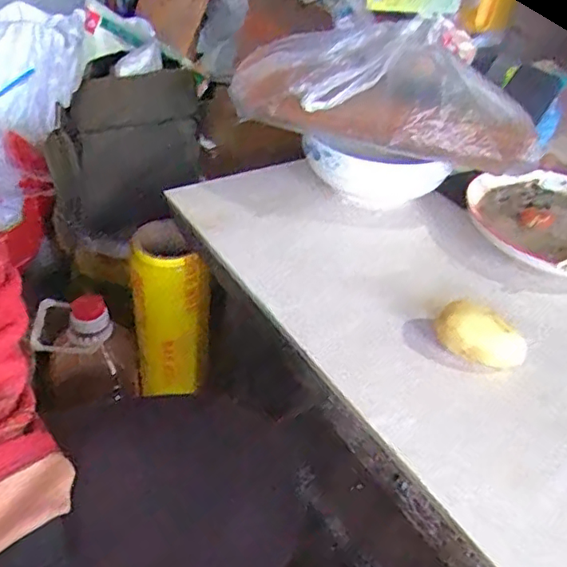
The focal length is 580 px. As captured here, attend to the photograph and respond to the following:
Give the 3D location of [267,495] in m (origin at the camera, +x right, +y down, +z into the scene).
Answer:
(-0.019, 0.243, 0.666)

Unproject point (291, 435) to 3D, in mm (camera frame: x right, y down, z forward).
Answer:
(8, 165, 629)

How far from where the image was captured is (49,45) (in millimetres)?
1013

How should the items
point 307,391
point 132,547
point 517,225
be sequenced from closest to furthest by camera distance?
point 307,391 < point 517,225 < point 132,547

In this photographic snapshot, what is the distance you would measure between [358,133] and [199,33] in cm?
61.4

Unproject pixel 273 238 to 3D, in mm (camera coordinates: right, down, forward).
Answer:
(-11, -50, 647)

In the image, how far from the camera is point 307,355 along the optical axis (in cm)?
49.4

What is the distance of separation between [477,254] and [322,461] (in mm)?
271

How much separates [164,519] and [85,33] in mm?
789

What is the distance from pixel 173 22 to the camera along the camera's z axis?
113.1 cm

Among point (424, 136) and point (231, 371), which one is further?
point (231, 371)

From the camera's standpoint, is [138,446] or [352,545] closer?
[352,545]

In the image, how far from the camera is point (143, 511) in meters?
0.769

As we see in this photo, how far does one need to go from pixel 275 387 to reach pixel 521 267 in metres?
0.283

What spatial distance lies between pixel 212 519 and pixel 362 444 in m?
0.338

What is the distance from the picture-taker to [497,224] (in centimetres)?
66.2

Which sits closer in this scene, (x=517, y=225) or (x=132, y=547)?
(x=517, y=225)

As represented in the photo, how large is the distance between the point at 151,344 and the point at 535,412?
0.479 metres

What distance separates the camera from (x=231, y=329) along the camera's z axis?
673 mm

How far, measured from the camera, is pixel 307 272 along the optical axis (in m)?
0.629

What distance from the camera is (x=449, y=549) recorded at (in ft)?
1.326

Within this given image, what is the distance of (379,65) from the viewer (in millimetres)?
582

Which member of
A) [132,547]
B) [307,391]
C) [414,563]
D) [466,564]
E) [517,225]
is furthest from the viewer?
[132,547]
